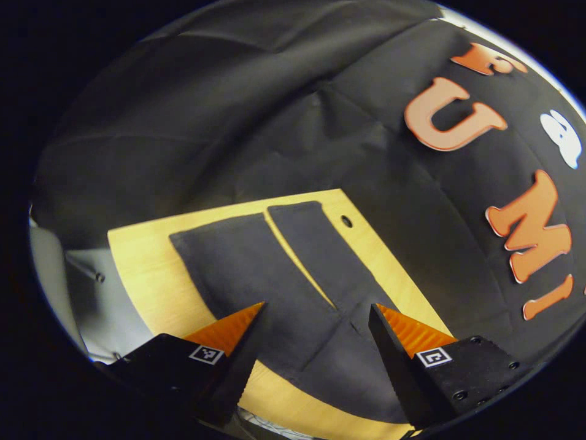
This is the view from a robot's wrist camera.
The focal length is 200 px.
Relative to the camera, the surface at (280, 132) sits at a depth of 829 millimetres.
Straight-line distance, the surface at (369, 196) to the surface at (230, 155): 645 millimetres.
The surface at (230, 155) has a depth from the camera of 785 millimetres.
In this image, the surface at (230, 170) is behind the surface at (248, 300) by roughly 539 millimetres.
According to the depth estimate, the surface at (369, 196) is 808 millimetres from the camera.
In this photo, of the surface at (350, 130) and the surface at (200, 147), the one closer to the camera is the surface at (200, 147).
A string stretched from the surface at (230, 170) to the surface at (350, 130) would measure 572 millimetres.
